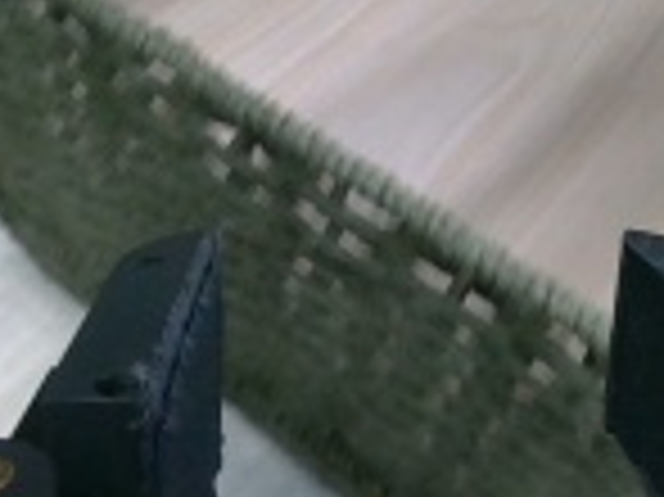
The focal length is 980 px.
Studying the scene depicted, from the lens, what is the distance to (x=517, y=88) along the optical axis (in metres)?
0.356

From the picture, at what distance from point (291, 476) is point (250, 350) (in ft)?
0.114

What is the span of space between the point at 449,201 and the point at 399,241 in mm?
147

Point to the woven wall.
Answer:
(327,295)

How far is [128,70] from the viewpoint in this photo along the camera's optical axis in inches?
7.99

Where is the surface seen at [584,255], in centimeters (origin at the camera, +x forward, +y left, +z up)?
(31.9, -8.2, -0.2)

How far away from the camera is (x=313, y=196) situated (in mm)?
190

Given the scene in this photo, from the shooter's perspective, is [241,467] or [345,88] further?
[345,88]

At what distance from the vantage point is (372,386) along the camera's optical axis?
0.223 m

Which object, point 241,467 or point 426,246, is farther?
point 241,467

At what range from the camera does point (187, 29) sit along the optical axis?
359 millimetres

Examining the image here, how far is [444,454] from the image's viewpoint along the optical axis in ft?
0.731

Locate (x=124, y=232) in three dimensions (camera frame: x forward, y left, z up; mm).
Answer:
(250, 53, 4)

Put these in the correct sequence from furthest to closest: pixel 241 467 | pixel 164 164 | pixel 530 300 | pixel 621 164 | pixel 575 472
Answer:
pixel 621 164, pixel 241 467, pixel 164 164, pixel 575 472, pixel 530 300

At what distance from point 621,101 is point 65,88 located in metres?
0.213

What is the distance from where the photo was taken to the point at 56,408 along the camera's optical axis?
7.3 centimetres

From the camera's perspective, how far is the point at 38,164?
258 mm

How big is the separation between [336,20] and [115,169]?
159 millimetres
